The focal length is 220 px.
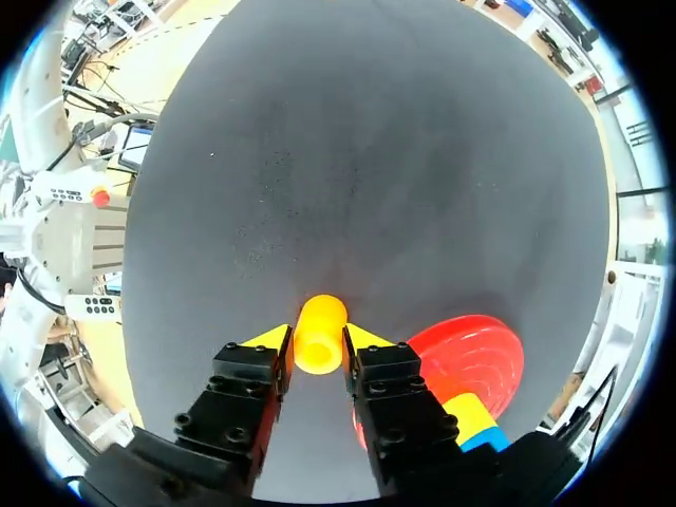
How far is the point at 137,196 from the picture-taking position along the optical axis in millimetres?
154

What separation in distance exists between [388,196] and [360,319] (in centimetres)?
8.4

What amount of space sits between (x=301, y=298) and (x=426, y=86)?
0.19 m

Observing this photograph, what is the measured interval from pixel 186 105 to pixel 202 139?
0.05m

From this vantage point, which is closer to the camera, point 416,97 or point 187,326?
point 416,97

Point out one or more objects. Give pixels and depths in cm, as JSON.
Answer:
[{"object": "orange cylinder", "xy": [319, 325], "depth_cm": 10.8}]

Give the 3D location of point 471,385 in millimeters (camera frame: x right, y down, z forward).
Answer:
(112, 106, 119)

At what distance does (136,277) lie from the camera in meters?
0.16

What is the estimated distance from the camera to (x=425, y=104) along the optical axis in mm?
134

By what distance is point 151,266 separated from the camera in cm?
15.5

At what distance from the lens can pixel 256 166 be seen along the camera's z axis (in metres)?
0.14

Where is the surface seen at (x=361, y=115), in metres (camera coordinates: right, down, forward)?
(0.026, -0.094, 0.138)

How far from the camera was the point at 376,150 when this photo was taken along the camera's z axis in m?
0.14

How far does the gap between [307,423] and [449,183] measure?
0.23 m

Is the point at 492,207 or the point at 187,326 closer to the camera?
the point at 492,207

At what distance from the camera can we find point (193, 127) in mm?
148

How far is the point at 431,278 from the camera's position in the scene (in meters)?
0.14
